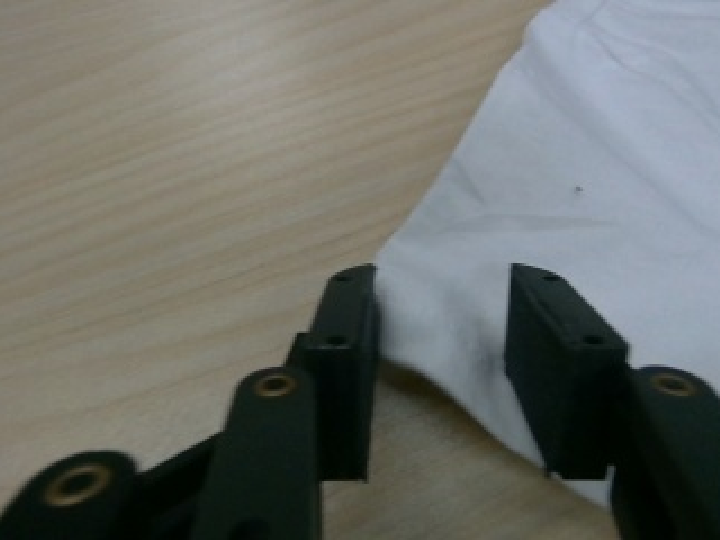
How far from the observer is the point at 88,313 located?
0.404 ft

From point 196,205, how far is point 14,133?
0.065m

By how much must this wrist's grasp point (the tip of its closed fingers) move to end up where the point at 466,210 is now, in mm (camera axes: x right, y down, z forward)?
(7, -22, 8)

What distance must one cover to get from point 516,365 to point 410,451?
3.2 centimetres

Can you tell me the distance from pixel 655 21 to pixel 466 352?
149 mm

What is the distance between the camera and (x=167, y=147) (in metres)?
0.148

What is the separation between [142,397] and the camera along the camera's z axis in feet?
0.369

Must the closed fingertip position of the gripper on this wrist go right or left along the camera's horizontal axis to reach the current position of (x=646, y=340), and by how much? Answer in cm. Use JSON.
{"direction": "right", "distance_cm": 3.9}

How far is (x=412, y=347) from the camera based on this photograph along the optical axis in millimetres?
95

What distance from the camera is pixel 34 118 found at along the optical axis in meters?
0.156

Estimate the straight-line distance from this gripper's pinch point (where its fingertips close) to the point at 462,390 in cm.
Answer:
2.6

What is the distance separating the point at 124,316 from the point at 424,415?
0.075 meters

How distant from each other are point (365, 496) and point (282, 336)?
0.040 m

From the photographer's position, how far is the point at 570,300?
7.9 centimetres

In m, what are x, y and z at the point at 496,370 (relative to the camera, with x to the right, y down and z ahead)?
(0.026, 0.019, 0.092)

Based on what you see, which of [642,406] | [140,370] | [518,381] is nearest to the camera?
[642,406]

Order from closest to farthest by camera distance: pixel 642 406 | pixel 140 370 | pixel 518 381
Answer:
pixel 642 406 < pixel 518 381 < pixel 140 370

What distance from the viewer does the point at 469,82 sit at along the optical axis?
0.507 feet

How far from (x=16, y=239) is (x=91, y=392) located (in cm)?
5.1

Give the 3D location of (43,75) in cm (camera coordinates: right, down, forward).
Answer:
(-10.1, -6.3, 16.6)

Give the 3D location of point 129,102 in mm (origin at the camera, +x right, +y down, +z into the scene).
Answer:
(-71, -52, 158)

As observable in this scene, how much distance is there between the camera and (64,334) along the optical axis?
4.76 inches

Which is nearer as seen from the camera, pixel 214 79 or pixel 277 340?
pixel 277 340

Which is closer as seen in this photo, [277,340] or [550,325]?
[550,325]

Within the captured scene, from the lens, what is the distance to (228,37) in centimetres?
17.1

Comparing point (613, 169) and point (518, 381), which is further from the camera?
point (613, 169)

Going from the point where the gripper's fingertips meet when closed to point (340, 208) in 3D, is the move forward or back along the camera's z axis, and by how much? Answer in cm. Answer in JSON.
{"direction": "forward", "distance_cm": 2.2}
